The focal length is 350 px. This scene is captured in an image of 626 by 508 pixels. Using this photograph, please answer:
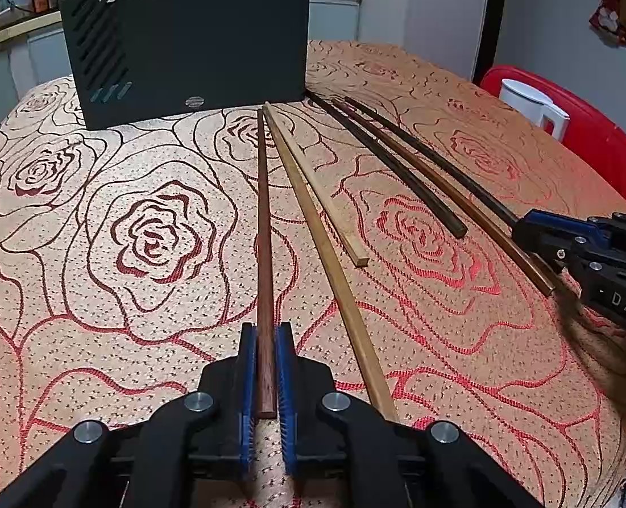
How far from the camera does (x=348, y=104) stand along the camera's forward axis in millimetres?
313

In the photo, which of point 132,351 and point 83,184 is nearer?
point 132,351

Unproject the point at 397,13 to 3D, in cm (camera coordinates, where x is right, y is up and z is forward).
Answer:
(27.6, 69.2, 83.1)

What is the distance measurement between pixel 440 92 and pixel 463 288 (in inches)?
12.85

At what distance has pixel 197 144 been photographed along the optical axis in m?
0.236

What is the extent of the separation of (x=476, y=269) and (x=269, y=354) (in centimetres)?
11.7

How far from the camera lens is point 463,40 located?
0.890 m

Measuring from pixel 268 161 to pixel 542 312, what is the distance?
0.624 ft

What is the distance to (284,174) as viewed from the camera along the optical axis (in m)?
0.215

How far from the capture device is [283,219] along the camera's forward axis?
0.184 meters

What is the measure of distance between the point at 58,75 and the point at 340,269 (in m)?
1.175

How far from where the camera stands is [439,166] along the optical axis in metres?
0.246

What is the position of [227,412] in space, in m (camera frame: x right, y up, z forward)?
(-0.019, -0.037, 0.075)

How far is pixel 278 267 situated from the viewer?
0.526 ft

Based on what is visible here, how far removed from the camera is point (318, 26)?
3.274 feet

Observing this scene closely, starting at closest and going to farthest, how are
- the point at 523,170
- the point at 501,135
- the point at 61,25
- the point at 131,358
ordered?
the point at 131,358 → the point at 523,170 → the point at 501,135 → the point at 61,25

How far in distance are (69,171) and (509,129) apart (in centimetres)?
42.9

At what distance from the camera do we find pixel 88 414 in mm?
98

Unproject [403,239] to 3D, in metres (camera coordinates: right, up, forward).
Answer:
(0.048, 0.008, 0.183)

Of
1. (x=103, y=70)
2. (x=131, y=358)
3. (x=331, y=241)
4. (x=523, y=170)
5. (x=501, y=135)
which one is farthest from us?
(x=501, y=135)

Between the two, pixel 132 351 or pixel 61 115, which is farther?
pixel 61 115

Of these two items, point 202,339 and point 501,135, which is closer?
point 202,339

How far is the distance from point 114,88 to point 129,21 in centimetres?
6.2
